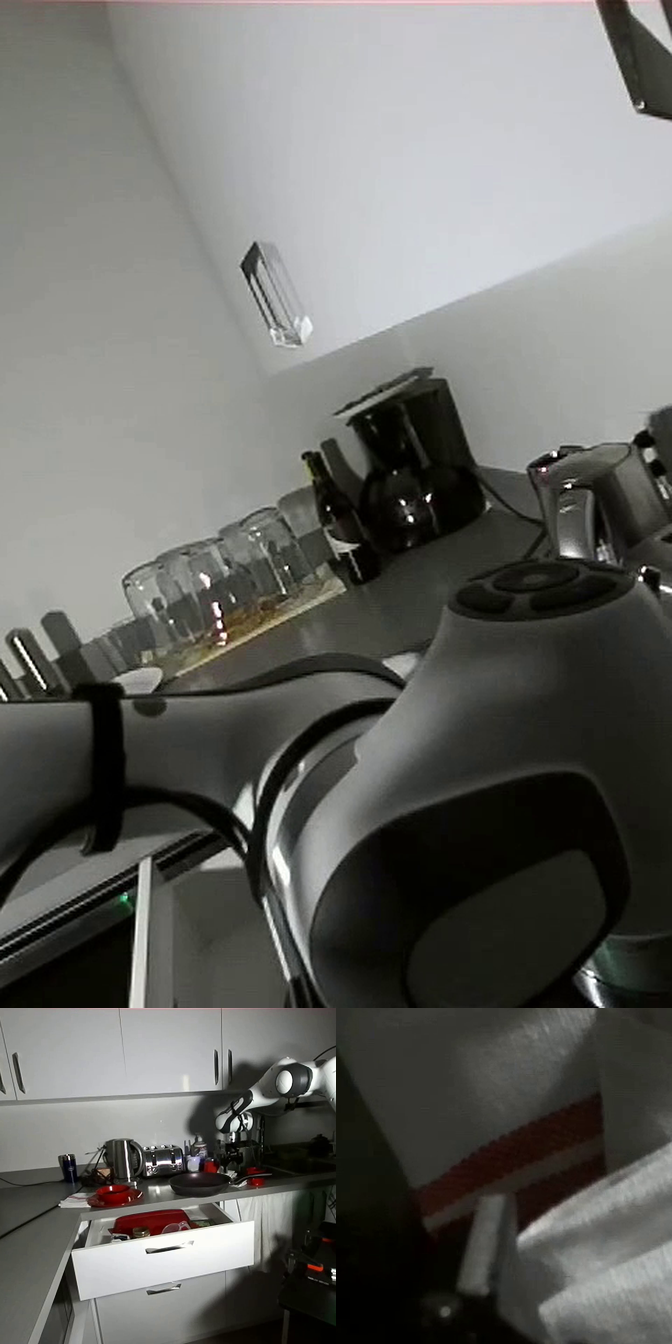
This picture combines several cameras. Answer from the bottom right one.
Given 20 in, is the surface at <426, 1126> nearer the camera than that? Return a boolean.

true

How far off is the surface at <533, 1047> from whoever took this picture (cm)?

19.6

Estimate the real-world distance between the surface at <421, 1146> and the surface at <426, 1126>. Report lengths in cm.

0.5

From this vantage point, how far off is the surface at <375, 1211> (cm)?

41.2

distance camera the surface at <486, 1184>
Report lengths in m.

0.212

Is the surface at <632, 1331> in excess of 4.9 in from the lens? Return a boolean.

true

